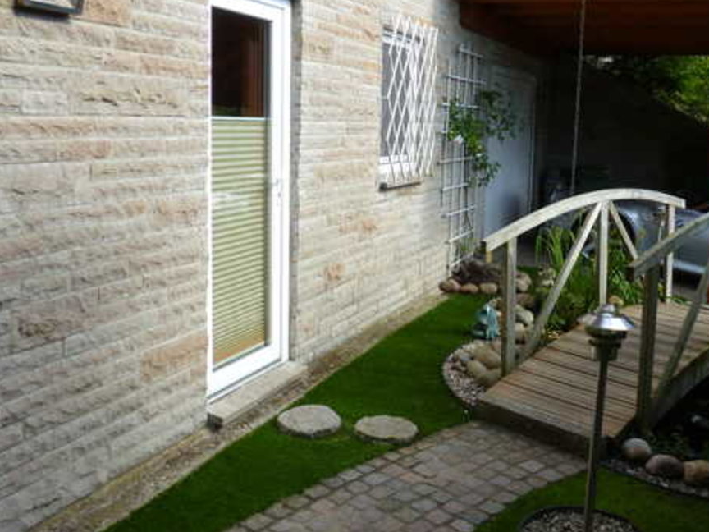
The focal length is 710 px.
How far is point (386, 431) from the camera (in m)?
3.54
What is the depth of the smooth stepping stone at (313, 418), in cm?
364.1
